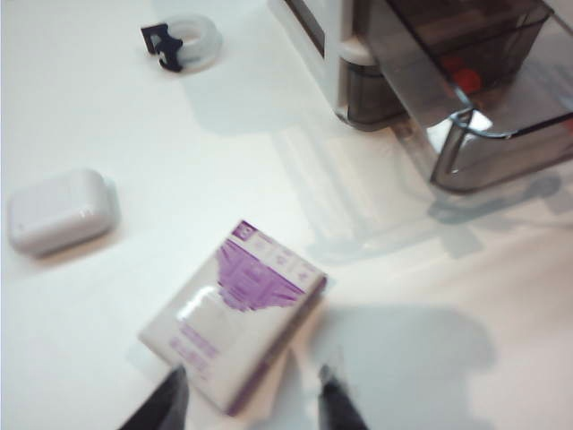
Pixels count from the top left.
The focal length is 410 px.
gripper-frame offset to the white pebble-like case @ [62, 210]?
12.1 centimetres to the left; 2.8 centimetres down; 13.5 centimetres forward
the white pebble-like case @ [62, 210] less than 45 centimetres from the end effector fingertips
yes
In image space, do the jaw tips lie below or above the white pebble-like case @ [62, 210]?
below
